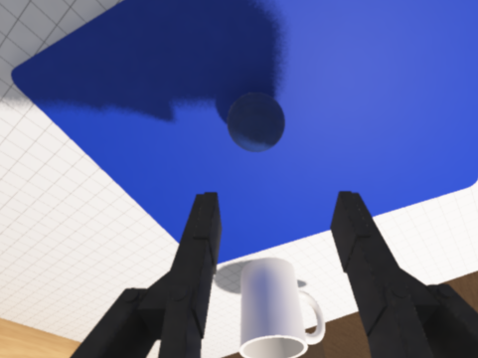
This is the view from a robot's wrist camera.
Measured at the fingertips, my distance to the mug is 18.2 centimeters.
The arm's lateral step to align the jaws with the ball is 1.1 centimeters left.
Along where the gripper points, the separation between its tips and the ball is 5.9 centimeters.
